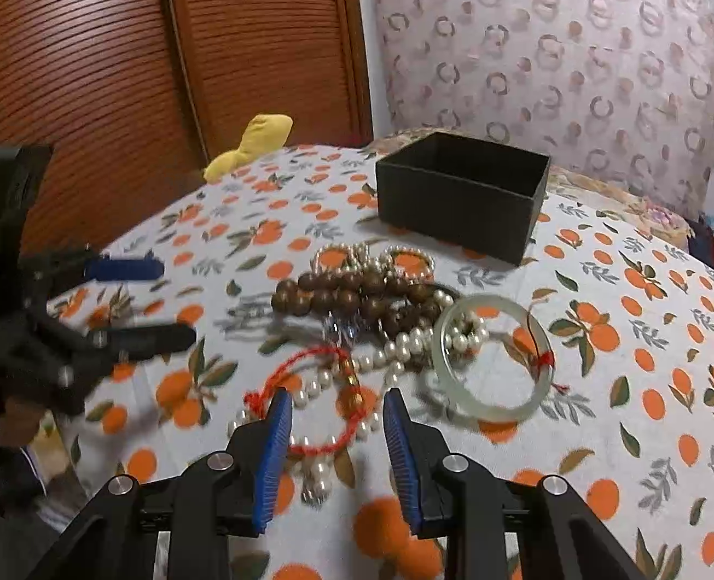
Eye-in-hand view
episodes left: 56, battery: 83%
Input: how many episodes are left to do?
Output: 56 episodes
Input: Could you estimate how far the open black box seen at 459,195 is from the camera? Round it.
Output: 23 centimeters
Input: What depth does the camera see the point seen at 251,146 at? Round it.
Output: 62 centimeters
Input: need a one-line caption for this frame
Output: A robot gripper faces a pile of beaded jewelry and an open box on a fruit-print tablecloth.
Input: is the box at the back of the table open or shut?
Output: Open, no lid on it
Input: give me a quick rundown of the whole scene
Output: A table with an orange fruit-print cloth holds a pile of jewelry, including pearl-like strands, brown beads, a red cord bracelet and a pale green bangle. Behind the pile are a black open-topped box and a soft-looking yellow item. Black gripper fingers with blue pads are in the foreground, and another dark gripper-like device is at the left edge.
